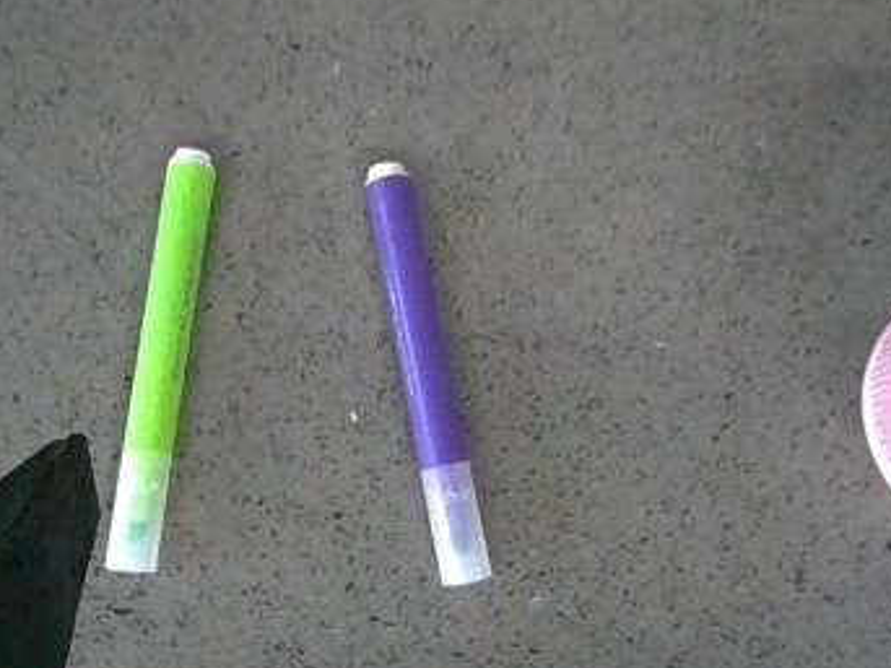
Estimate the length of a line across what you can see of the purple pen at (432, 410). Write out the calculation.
True size ≈ 13.1 cm
Edge pixels: (383, 162), (467, 582)
Size in the image = √((467 − 383)² + (582 − 162)²) = 428 px
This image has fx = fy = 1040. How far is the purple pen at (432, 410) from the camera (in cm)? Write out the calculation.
Distance = focal length × true size ÷ size in the image = 1040 × 13.1 ÷ 428 = 31.8 cm
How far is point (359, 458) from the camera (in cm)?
31.9
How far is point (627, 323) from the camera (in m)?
0.329
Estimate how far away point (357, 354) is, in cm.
32.7
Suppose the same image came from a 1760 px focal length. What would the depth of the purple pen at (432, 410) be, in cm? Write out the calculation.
Distance = focal length × true size ÷ size in the image = 1760 × 13.1 ÷ 428 = 53.9 cm
